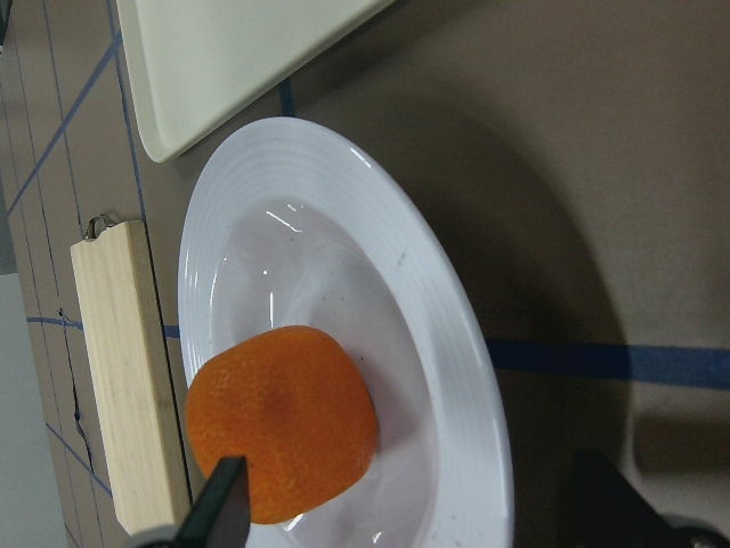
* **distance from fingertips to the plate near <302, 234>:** 106mm
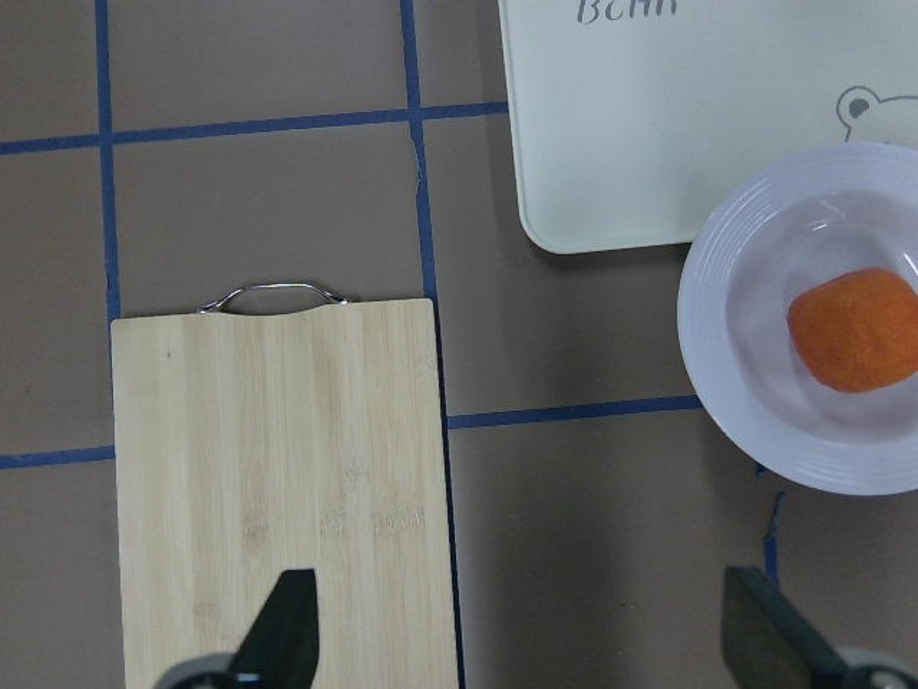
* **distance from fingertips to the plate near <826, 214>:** 425mm
